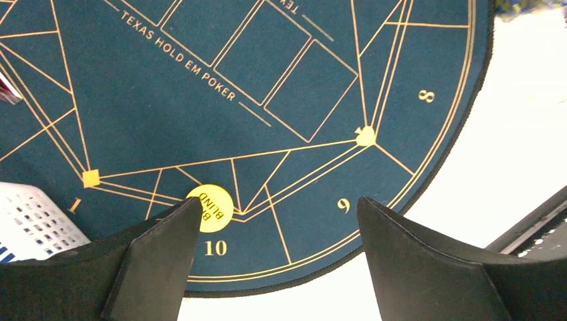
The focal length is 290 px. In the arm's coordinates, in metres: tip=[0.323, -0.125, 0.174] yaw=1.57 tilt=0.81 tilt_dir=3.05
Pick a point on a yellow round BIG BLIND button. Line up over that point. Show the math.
Yellow round BIG BLIND button: pixel (215, 197)
Spot straight below the gripper: (268, 171)
Gap right in the picture ≈ -0.054 m
Gap up in the picture ≈ -0.027 m
Picture right, in the arm's axes = (cos(yaw), sin(yaw)) = (cos(1.57), sin(1.57)) = (0.001, 1.000)
Picture up, in the arm's axes = (-sin(yaw), cos(yaw)) = (-1.000, 0.001)
Move = gap right · picture right + gap up · picture up = -0.054 · (0.001, 1.000) + (-0.027) · (-1.000, 0.001) = (0.027, -0.054) m
Target = tip + move = (0.323, -0.125) + (0.027, -0.054) = (0.350, -0.179) m
Distance to move = √(0.027² + (-0.054)²) = 0.060 m
Lined up before moving (within 0.02 m)? 0.060 ≥ 0.02, so no
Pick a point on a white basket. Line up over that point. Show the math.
White basket: pixel (40, 233)
Spot straight below the gripper: (268, 171)
Gap right in the picture ≈ -0.182 m
Gap up in the picture ≈ -0.043 m
Picture right, in the arm's axes = (cos(yaw), sin(yaw)) = (cos(1.57), sin(1.57)) = (0.001, 1.000)
Picture up, in the arm's axes = (-sin(yaw), cos(yaw)) = (-1.000, 0.001)
Move = gap right · picture right + gap up · picture up = -0.182 · (0.001, 1.000) + (-0.043) · (-1.000, 0.001) = (0.043, -0.182) m
Target = tip + move = (0.323, -0.125) + (0.043, -0.182) = (0.366, -0.307) m
Distance to move = √(0.043² + (-0.182)²) = 0.187 m
Lined up before moving (within 0.02 m)? 0.187 ≥ 0.02, so no
